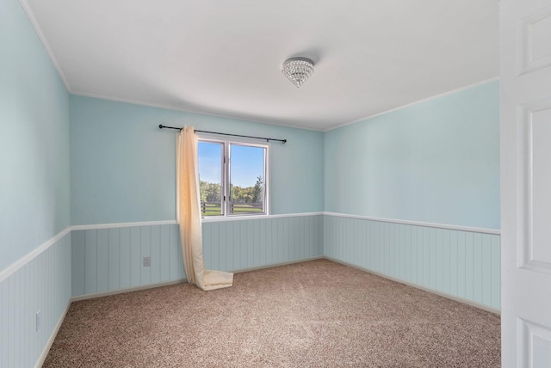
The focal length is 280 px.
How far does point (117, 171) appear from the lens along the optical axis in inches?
135

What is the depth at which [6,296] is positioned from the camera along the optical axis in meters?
1.46

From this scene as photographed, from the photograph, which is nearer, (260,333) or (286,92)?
(260,333)

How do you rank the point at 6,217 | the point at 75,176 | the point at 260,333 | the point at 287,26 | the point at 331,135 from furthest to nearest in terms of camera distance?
the point at 331,135 → the point at 75,176 → the point at 260,333 → the point at 287,26 → the point at 6,217

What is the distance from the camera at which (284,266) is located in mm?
4488

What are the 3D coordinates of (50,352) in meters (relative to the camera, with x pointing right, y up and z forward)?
(-1.73, -1.30, 2.15)

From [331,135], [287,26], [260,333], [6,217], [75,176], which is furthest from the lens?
[331,135]

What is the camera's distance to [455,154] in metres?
3.14

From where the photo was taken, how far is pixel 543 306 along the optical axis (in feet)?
3.10

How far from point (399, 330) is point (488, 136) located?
2106 mm

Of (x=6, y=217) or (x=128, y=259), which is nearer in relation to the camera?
(x=6, y=217)

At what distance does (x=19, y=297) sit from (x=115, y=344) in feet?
3.05

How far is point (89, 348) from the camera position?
7.28ft

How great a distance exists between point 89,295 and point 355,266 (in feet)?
11.7

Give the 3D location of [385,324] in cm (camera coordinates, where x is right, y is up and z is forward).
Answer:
(101, -129, 257)

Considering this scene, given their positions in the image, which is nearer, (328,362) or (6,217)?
(6,217)

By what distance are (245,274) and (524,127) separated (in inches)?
146

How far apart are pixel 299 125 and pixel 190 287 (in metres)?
3.02

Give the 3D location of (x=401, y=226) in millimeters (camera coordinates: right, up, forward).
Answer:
(1680, -568, 3727)

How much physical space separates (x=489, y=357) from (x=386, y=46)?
2467mm

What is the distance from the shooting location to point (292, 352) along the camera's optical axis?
2.15 m

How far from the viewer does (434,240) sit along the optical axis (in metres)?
3.34

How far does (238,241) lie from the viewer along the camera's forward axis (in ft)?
13.8
